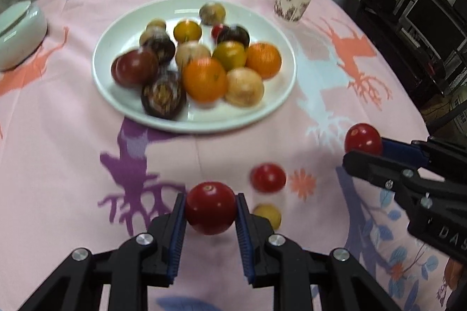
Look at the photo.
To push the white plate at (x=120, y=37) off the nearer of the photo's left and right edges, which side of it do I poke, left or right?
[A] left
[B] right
B
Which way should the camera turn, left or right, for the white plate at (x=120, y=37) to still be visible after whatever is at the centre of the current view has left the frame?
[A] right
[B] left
B
